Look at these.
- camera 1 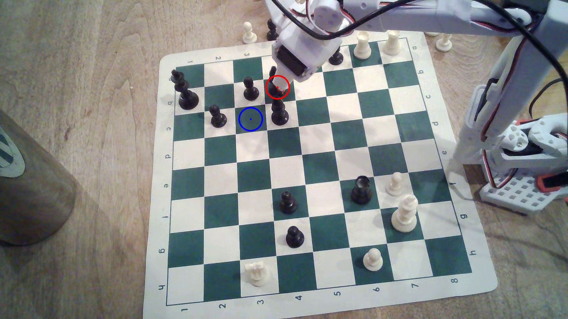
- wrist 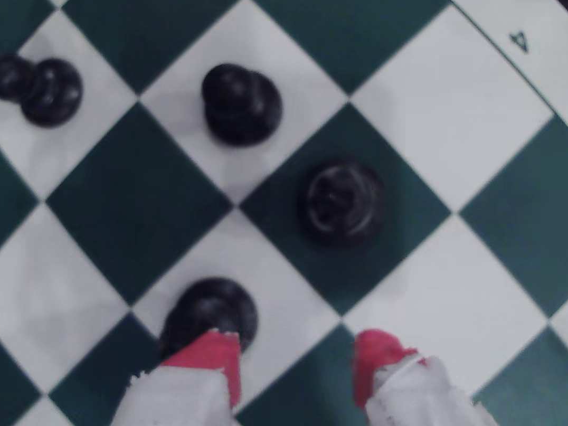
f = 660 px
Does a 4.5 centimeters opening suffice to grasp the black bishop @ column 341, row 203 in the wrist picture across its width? Yes
